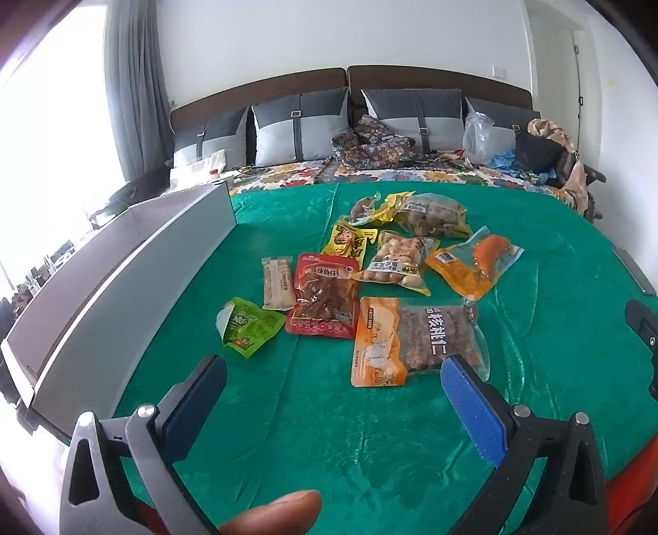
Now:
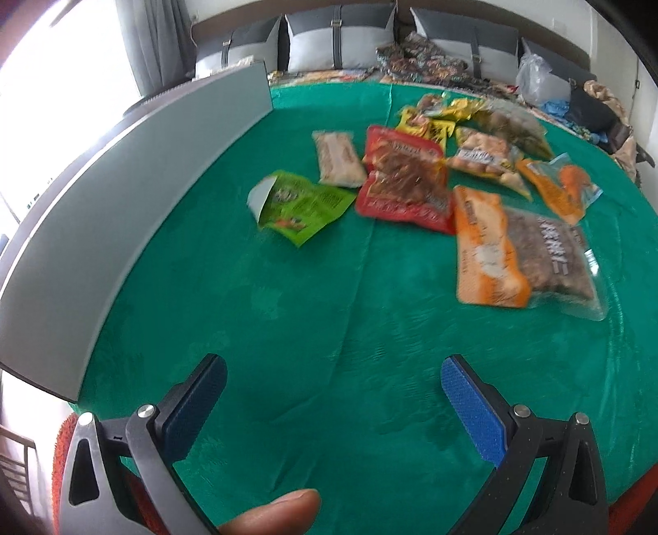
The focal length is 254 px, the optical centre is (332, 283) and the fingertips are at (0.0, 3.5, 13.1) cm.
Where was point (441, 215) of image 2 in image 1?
[345, 325]
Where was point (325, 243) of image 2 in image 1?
[264, 354]
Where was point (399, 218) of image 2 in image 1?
[313, 333]
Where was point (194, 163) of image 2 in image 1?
[176, 284]
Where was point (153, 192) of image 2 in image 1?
[149, 308]
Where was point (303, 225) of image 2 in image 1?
[251, 343]
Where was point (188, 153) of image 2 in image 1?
[171, 276]
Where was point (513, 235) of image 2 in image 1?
[402, 331]
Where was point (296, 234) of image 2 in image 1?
[246, 350]
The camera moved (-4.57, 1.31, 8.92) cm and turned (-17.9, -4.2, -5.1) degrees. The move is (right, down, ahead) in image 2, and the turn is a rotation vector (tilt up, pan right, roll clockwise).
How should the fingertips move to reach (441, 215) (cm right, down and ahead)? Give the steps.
Same point in image 1: (345, 325)
Lens distortion: too large to triangulate
Depth by eye ≈ 16.2 cm
Right of the camera ≈ 7.7 cm
Down from the camera ≈ -4.8 cm
Offset = (right, down, depth) − fingertips = (7.7, -4.8, 16.2) − (0.0, 3.5, 13.1) = (7.7, -8.3, 3.1) cm
Between the fingers? no
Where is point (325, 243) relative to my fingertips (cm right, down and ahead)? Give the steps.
Same point in image 1: (264, 354)
Lens distortion: too large to triangulate
Depth by eye ≈ 16.4 cm
Right of the camera = (x − centre x) × depth ÷ focal length = (325 − 332) × 16.4 ÷ 254 = -0.5 cm
Down from the camera = (y − centre y) × depth ÷ focal length = (243 − 283) × 16.4 ÷ 254 = -2.6 cm
Offset = (right, down, depth) − fingertips = (-0.5, -2.6, 16.4) − (0.0, 3.5, 13.1) = (-0.5, -6.1, 3.3) cm
Between the fingers? no
